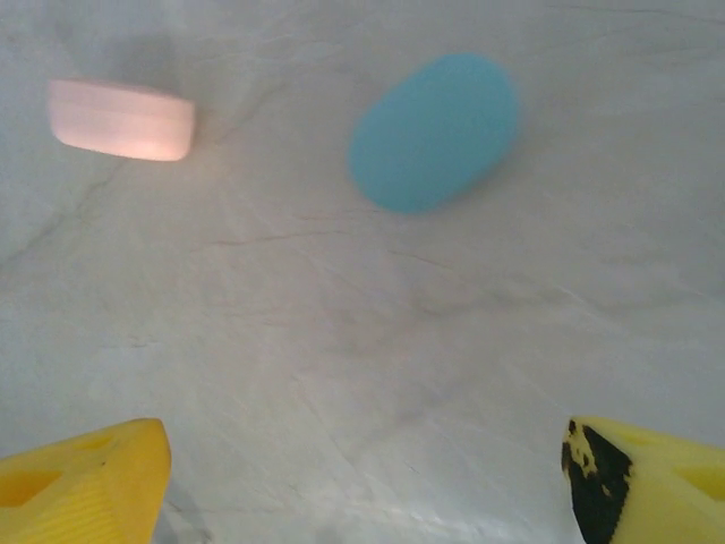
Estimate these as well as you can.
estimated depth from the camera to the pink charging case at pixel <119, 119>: 0.166 m
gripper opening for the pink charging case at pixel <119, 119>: 0.026 m
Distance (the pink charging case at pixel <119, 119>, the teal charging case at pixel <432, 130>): 0.116 m
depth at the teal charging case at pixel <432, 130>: 0.145 m
